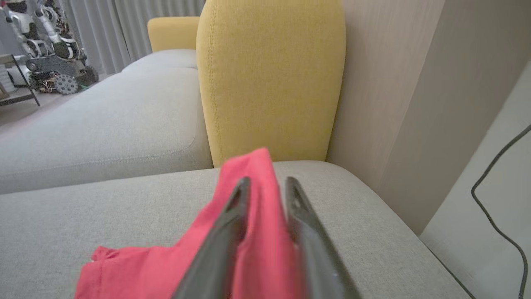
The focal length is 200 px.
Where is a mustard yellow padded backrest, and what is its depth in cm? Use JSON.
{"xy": [271, 42], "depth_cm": 36.9}
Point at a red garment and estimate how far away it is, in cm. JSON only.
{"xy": [131, 272], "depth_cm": 16.0}
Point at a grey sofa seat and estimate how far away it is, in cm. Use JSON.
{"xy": [137, 211], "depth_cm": 27.9}
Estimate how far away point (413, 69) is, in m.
0.30
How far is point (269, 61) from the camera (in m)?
0.39
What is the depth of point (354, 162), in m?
0.46
